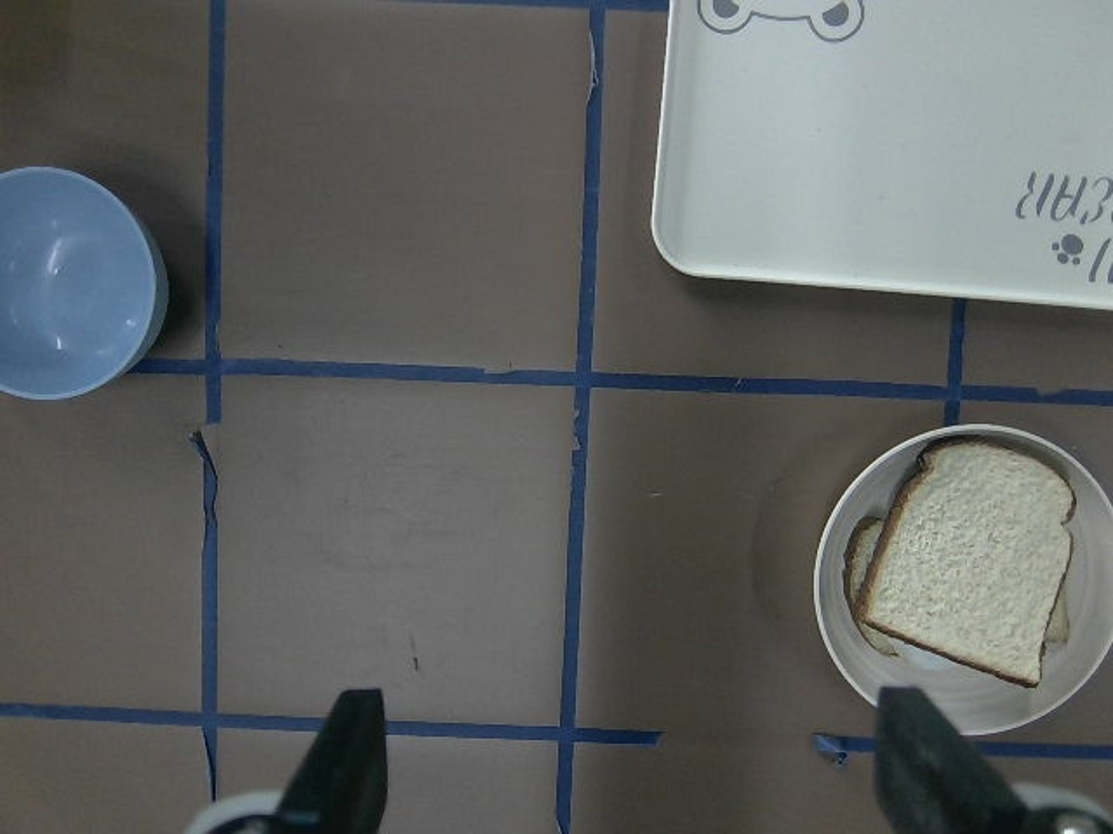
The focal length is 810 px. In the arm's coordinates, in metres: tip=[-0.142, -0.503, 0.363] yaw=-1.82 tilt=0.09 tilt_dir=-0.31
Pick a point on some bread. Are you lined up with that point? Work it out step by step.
Bread: pixel (971, 556)
Where the gripper would land: (582, 493)
Gap right in the picture ≈ 0.235 m
Gap up in the picture ≈ -0.039 m
Picture right, in the arm's axes = (cos(yaw), sin(yaw)) = (cos(-1.82), sin(-1.82)) = (-0.247, -0.969)
Picture up, in the arm's axes = (-sin(yaw), cos(yaw)) = (0.969, -0.247)
Move = gap right × picture right + gap up × picture up = 0.235 × (-0.247, -0.969) + (-0.039) × (0.969, -0.247) = (-0.096, -0.218) m
New position = tip + move = (-0.142, -0.503) + (-0.096, -0.218) = (-0.238, -0.721) m
Length of the move = √((-0.096)² + (-0.218)²) = 0.238 m
Lined up (within 0.02 m)? 0.238 ≥ 0.02, so no
